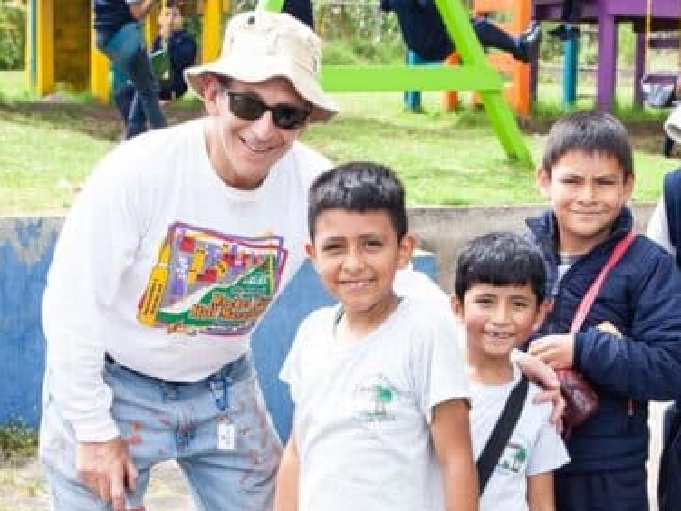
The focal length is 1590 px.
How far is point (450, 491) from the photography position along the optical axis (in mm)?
3077

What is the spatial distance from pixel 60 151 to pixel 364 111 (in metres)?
5.40

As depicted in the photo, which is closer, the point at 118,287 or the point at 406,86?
the point at 118,287

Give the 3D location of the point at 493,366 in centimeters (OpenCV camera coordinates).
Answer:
(33, 24, 342)

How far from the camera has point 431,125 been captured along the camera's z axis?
14.7m

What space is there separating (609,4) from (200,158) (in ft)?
43.8

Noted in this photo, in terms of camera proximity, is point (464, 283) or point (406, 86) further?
point (406, 86)

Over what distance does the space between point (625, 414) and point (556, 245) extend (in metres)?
0.43

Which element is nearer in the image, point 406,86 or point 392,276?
point 392,276

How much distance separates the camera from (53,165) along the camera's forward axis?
1050 centimetres

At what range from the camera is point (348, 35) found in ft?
95.8

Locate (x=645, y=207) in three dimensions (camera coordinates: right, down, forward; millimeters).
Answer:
(2078, -328, 10784)

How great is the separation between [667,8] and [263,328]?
10.1m

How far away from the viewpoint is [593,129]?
3.60 m

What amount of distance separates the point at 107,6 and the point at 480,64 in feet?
9.04

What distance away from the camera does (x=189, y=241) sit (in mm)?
3619

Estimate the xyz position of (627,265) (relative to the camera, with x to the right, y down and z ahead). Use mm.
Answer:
(659, 22, 3630)

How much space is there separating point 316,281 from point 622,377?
471cm

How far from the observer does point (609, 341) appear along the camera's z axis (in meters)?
3.49

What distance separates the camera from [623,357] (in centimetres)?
348

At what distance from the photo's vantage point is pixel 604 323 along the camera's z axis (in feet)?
11.8
